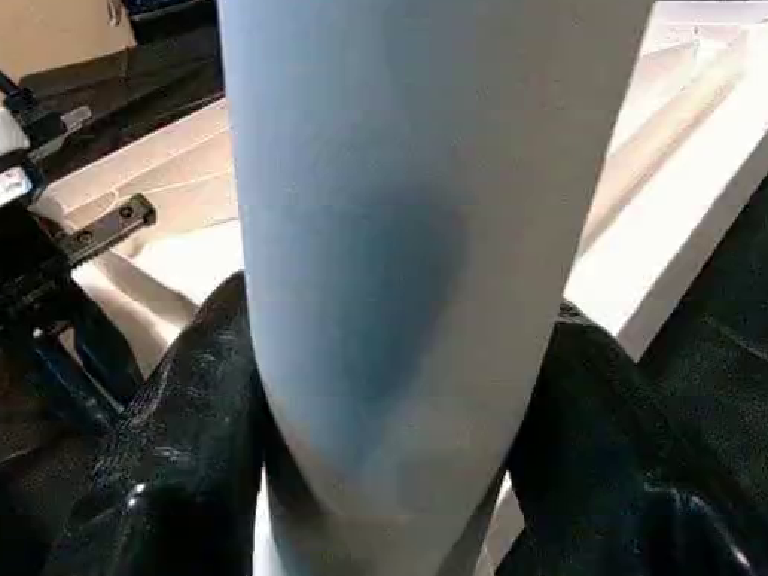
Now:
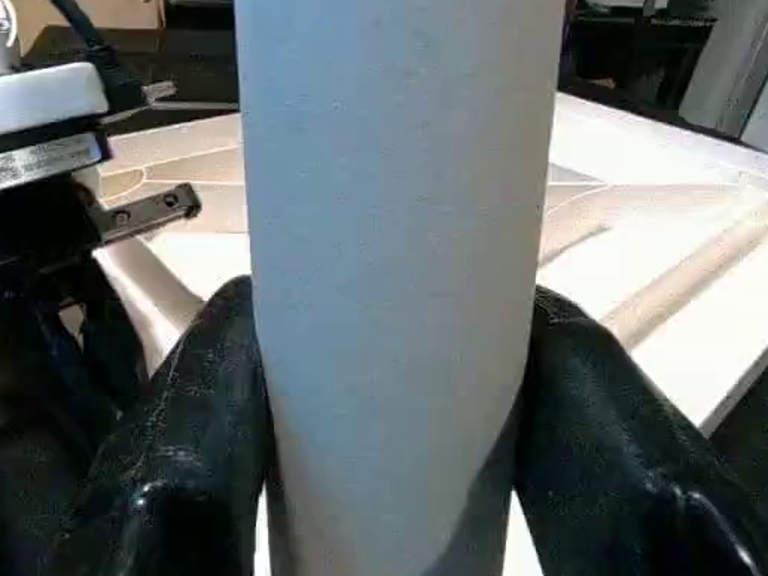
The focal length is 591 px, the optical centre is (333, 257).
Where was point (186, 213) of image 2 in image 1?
[144, 221]
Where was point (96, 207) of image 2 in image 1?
[61, 234]
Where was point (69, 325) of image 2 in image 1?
[67, 346]
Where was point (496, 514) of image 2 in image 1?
on the gripper
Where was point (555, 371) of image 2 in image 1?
on the gripper
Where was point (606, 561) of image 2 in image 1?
on the gripper
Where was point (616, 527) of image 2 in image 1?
on the gripper
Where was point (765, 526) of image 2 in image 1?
on the gripper
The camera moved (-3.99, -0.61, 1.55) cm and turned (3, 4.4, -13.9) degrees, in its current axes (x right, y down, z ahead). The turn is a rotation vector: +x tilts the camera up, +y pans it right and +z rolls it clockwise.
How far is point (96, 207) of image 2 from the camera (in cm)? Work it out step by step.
Same point in image 1: (61, 234)
Lens distortion: small
With the camera's turn undone = (61, 234) rotated by (-3, -4.4, 13.9) degrees = (16, 192)
Parallax in x = 16 - 96 = -80 px
Pixels from centre = 16 - 333 = -317 px
Depth = (focal length * move right - pixels from centre * move ahead) / parallax = (591 * (-3.99) - (-317) * 1.55) / (-80) = (-2358.09 - (-491.35)) / (-80) = -1866.74 / (-80) = 23.3 cm
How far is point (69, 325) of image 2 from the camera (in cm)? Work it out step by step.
Same point in image 1: (67, 346)
Lens distortion: small
With the camera's turn undone = (67, 346) rotated by (-3, -4.4, 13.9) degrees = (-10, 306)
Parallax in x = -10 - 69 = -79 px
Pixels from centre = -10 - 333 = -343 px
Depth = (focal length * move right - pixels from centre * move ahead) / parallax = (591 * (-3.99) - (-343) * 1.55) / (-79) = (-2358.09 - (-531.65)) / (-79) = -1826.44 / (-79) = 23.1 cm
